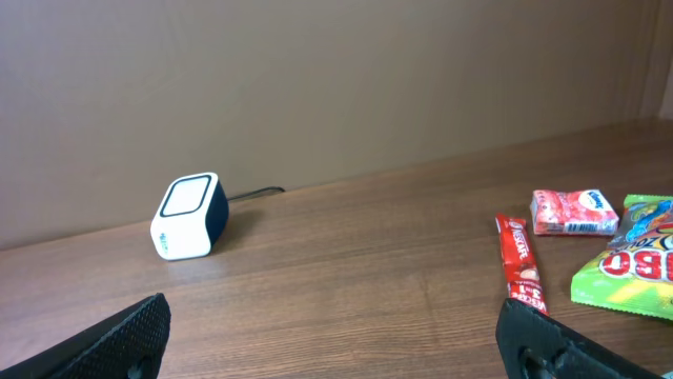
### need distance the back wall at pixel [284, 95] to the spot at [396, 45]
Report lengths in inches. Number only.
7.8

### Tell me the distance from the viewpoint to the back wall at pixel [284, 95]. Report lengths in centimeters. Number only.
57.4

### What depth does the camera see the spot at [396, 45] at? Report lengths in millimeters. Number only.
541

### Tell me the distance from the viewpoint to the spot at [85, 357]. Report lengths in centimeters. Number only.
6.4

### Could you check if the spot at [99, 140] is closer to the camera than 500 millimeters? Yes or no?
No

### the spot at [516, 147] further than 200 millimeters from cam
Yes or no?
Yes

